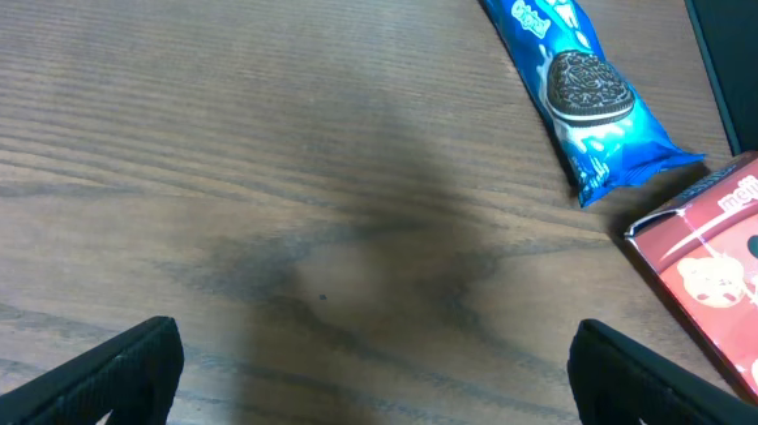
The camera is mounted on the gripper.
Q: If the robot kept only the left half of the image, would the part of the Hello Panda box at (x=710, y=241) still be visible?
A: No.
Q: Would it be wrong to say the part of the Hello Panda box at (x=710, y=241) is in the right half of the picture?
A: No.
